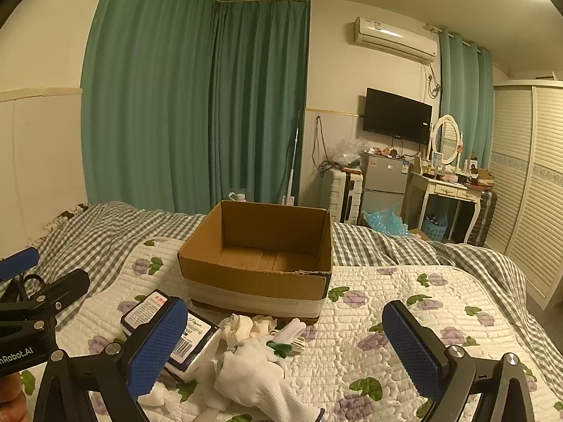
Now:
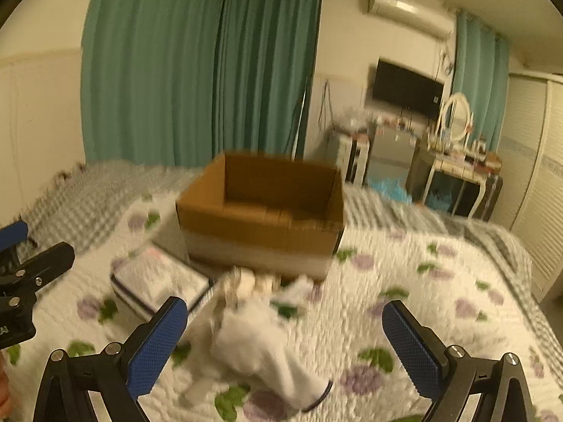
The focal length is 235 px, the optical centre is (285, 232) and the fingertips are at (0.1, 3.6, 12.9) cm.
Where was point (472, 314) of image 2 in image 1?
[459, 340]
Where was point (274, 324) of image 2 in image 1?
[271, 361]
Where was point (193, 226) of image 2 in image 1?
[194, 275]
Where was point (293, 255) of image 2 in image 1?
[287, 298]
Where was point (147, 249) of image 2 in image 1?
[152, 294]
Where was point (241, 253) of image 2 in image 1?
[239, 299]
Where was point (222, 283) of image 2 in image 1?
[222, 327]
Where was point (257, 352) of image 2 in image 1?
[255, 387]
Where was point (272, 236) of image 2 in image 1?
[266, 282]
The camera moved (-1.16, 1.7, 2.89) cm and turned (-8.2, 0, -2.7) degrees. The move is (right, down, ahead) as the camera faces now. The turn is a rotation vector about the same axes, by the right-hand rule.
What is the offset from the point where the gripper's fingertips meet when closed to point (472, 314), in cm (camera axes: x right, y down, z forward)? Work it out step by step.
Match in image 1: (459, 340)
Lens distortion: too large to triangulate
Estimated depth ≈ 21.4 cm
Right of the camera ≈ 23.7 cm
Down from the camera ≈ 10.5 cm
From the fingertips = (right, down, depth) - fingertips = (23.7, 10.5, 21.4) - (0.1, 3.6, 12.9) = (23.6, 6.9, 8.5) cm
Is that point where the fingertips would close? no
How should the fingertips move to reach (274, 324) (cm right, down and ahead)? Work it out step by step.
Match in image 1: (271, 361)
Lens distortion: too large to triangulate
Estimated depth ≈ 20.9 cm
Right of the camera ≈ -1.1 cm
Down from the camera ≈ 8.7 cm
From the fingertips = (right, down, depth) - fingertips = (-1.1, 8.7, 20.9) - (0.1, 3.6, 12.9) = (-1.2, 5.1, 8.0) cm
Is that point where the fingertips would close? no
